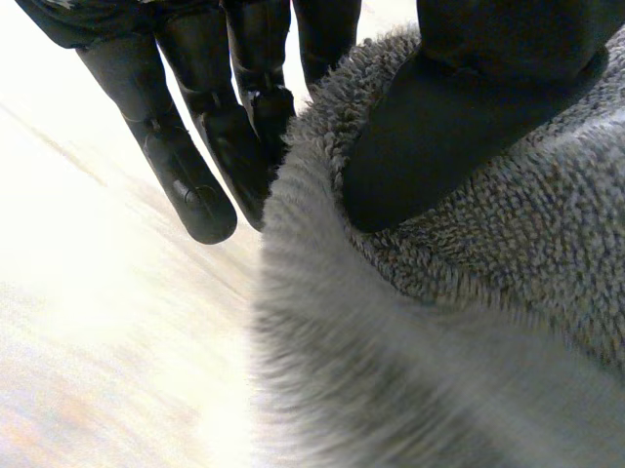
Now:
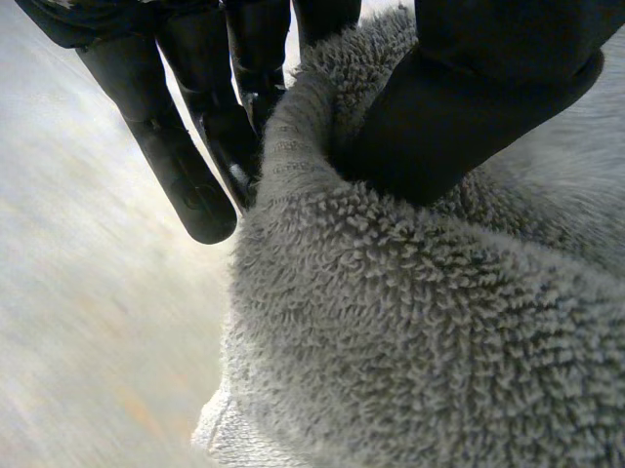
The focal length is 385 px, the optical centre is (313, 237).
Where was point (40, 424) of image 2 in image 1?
out of view
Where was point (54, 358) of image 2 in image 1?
out of view
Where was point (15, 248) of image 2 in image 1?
out of view
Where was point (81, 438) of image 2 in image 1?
out of view
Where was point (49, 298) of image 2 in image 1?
out of view
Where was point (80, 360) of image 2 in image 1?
out of view
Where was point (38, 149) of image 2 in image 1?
out of view
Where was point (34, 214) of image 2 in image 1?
out of view
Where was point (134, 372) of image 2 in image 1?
out of view
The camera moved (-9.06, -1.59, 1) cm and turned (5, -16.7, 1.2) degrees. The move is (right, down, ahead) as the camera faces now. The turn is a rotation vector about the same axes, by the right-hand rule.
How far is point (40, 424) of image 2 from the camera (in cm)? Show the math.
Same point in image 1: out of view, so can't triangulate
Depth by eye: about 52.8 cm
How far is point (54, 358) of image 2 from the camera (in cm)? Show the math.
Same point in image 1: out of view, so can't triangulate
Depth by eye: about 56.8 cm
